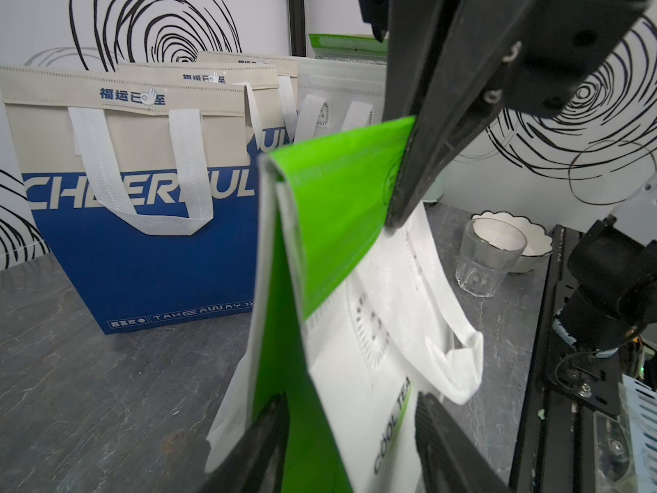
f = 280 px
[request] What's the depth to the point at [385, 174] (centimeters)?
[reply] Approximately 8.2 cm.
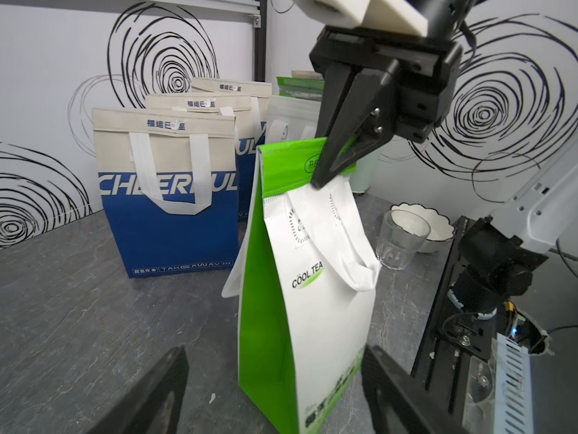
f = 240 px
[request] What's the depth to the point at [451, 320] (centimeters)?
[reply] Approximately 41.0 cm.
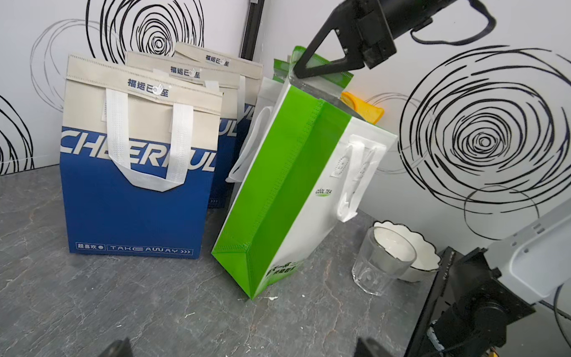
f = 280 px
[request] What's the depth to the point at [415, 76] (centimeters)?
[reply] Approximately 71.4 cm.
